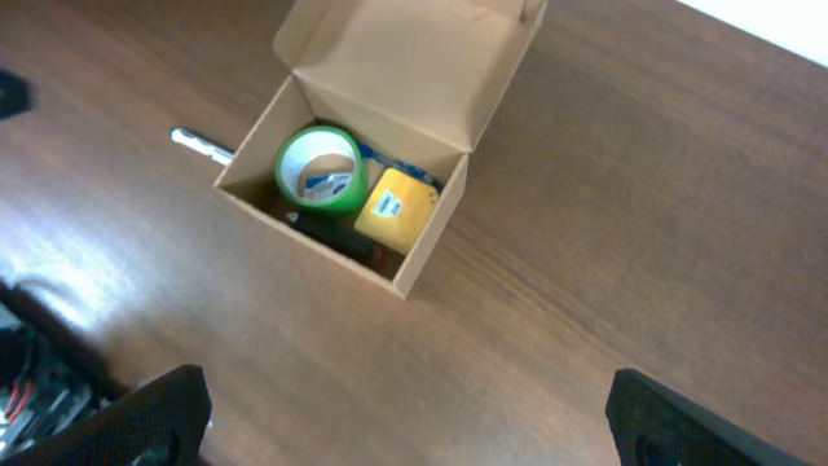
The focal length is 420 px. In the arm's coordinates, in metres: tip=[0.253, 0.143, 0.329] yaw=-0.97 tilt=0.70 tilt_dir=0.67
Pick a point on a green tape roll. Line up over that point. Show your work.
Green tape roll: pixel (320, 141)
Spot straight below the gripper: (431, 357)
Error right in the picture ≈ -0.117 m
Error up in the picture ≈ 0.223 m
Picture right, in the arm's axes = (cos(yaw), sin(yaw)) = (cos(-0.97), sin(-0.97)) = (0.565, -0.825)
Picture up, in the arm's axes = (-sin(yaw), cos(yaw)) = (0.825, 0.565)
Move = error right × picture right + error up × picture up = -0.117 × (0.565, -0.825) + 0.223 × (0.825, 0.565) = (0.118, 0.223) m
New position = tip + move = (0.253, 0.143) + (0.118, 0.223) = (0.371, 0.366) m
Length of the move = √(0.118² + 0.223²) = 0.252 m
Already lined up (within 0.02 m)? 0.252 ≥ 0.02, so no
